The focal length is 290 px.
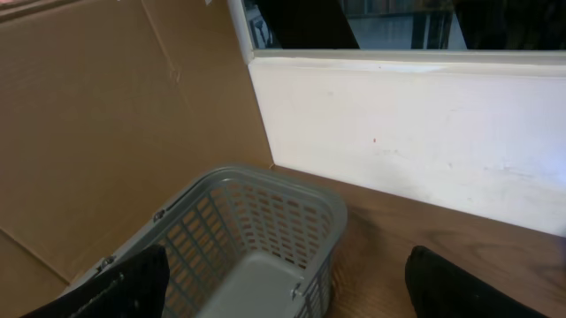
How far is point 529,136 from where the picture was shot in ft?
1.74

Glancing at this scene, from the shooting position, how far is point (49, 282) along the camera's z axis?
485 mm

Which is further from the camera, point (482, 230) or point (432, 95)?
point (482, 230)

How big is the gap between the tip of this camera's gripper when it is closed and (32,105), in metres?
0.51

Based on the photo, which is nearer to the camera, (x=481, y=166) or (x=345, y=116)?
(x=481, y=166)

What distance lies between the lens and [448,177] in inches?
26.54

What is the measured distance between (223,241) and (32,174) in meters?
0.35

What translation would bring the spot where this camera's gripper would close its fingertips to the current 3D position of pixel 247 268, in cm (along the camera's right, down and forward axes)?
(-8.8, 21.9, 56.5)

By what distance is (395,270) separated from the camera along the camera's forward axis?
623 millimetres

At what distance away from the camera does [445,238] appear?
66.1 centimetres

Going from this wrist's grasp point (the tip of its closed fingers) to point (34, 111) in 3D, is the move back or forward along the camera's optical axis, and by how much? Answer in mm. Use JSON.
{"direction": "forward", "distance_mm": 328}

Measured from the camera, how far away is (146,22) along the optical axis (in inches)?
21.01

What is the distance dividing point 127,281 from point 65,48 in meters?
0.52

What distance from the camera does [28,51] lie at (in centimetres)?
40.5

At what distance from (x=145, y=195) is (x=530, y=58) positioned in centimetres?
76.4

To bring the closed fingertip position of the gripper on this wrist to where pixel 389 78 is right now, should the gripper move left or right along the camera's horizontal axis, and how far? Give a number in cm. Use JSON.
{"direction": "right", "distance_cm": 22.1}

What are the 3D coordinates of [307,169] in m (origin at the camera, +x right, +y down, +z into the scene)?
(0.070, 0.031, 0.926)

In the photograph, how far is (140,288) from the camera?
7.9 cm

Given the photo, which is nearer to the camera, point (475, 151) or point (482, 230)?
point (475, 151)

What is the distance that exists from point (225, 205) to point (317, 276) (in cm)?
29.0

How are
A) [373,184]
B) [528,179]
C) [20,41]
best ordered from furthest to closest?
[373,184]
[528,179]
[20,41]

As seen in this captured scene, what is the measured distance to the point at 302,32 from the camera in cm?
69.1

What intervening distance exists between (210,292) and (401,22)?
2.252 feet

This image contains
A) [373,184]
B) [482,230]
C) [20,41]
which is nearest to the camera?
[20,41]

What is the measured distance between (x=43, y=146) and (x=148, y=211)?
236 mm

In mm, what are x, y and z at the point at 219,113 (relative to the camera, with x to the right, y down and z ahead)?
(-169, -118, 737)

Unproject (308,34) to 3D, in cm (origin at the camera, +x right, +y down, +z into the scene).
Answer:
(5.4, -29.9, 68.6)
